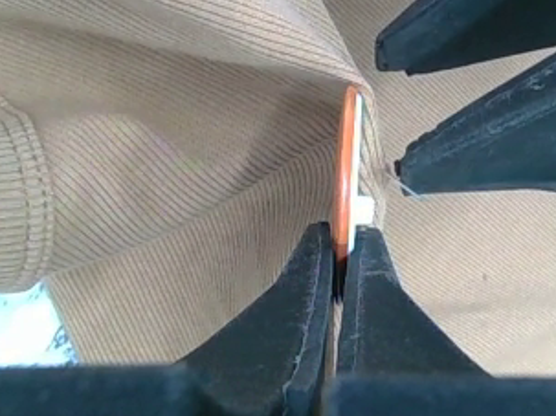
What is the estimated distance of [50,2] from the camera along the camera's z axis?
148mm

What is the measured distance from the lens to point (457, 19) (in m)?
0.148

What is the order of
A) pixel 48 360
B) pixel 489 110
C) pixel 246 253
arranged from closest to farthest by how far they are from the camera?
pixel 489 110 < pixel 246 253 < pixel 48 360

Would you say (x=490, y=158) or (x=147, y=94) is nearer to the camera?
(x=490, y=158)

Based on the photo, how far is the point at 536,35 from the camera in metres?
0.155

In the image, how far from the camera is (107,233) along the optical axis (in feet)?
0.518

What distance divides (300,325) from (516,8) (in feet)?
0.299

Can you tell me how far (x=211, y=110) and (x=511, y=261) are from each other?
151 millimetres

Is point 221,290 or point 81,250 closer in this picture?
point 81,250

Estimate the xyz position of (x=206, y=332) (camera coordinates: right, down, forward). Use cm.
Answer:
(-1.9, 3.4, 20.5)

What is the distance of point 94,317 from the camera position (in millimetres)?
202

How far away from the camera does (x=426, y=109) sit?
0.771ft

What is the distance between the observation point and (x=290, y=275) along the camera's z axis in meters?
0.115

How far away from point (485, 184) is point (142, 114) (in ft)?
0.251

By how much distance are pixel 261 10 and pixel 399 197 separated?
118 millimetres

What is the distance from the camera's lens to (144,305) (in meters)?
0.202

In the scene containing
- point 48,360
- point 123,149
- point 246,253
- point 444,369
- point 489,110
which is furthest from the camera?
point 48,360

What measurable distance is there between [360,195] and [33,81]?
8.0cm

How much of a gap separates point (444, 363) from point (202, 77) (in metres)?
0.102

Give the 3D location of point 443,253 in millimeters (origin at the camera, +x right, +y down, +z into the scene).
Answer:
(59, 16, 252)

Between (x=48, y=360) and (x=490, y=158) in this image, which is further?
(x=48, y=360)

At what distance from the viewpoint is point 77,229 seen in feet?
0.502

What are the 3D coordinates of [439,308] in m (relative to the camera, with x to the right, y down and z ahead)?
(0.058, 0.036, 0.256)
